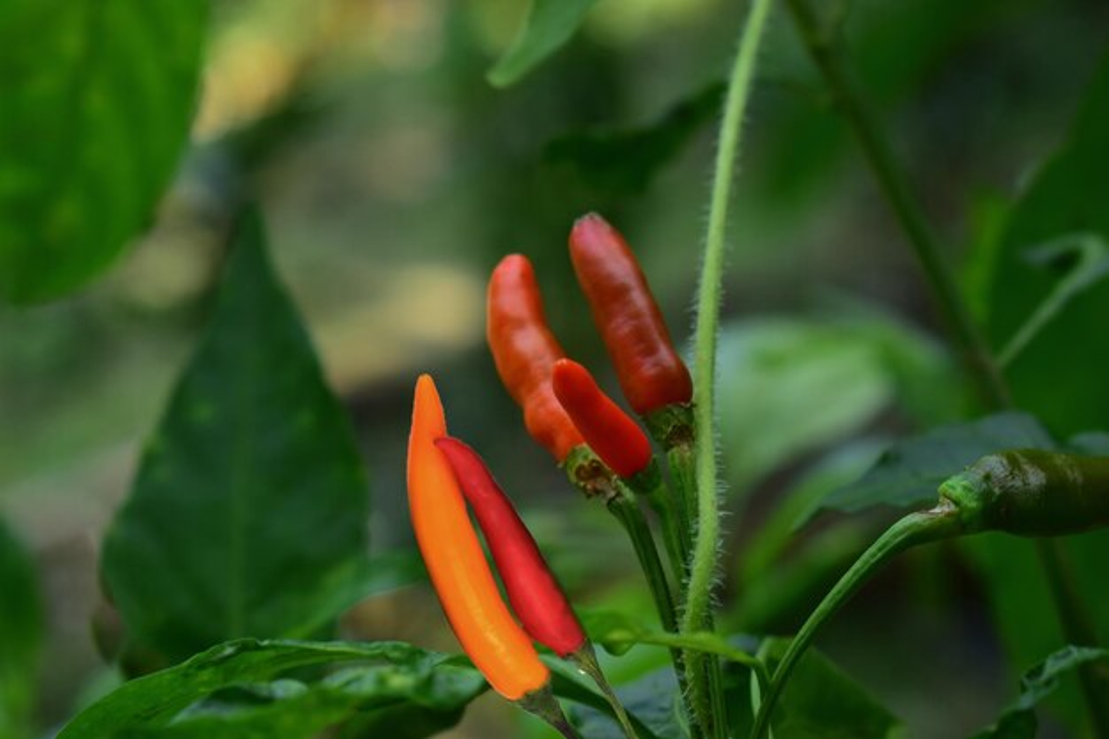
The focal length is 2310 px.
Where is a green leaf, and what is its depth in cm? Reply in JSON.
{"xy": [241, 486], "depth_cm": 36.6}
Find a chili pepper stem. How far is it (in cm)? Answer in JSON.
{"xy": [654, 582], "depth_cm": 28.2}
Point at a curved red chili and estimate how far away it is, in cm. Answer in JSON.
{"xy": [514, 555], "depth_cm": 27.7}
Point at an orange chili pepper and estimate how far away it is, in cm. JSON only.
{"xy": [465, 562], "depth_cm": 27.3}
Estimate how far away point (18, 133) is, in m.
0.434
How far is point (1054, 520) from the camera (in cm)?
27.5
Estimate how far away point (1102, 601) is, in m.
0.429
